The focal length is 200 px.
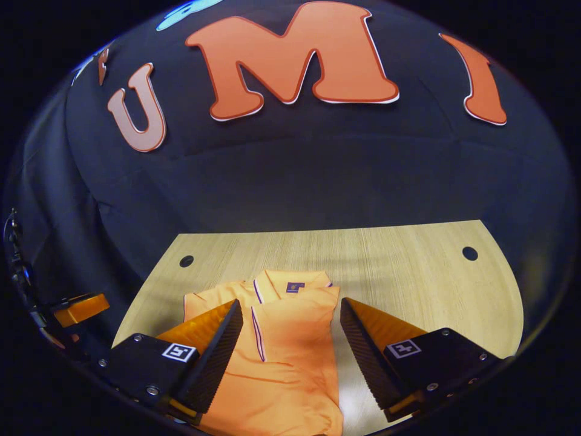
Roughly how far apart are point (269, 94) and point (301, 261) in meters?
0.438

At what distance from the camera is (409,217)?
47.4cm

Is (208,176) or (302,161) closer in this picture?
(302,161)

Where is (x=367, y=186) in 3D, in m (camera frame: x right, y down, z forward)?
(0.179, -0.084, 0.421)

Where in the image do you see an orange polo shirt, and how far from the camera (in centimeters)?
(285, 346), 28.9 centimeters

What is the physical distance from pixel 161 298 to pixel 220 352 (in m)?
0.498

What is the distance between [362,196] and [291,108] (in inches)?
11.03

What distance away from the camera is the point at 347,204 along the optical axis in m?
0.481

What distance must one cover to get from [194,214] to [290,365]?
57.6 cm

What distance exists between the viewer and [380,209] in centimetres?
47.0

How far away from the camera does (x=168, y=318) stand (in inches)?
14.18

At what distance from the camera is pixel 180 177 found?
48.9 cm

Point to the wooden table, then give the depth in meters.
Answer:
(417,284), 0.348 meters

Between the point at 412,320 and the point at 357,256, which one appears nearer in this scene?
the point at 412,320

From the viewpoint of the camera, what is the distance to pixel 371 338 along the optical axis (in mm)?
81

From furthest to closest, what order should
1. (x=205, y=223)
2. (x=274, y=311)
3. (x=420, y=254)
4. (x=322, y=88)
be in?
(x=205, y=223)
(x=420, y=254)
(x=274, y=311)
(x=322, y=88)

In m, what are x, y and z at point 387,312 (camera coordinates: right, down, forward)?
(0.198, 0.213, 0.313)

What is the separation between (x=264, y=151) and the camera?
0.396 meters

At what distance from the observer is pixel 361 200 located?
1.500ft
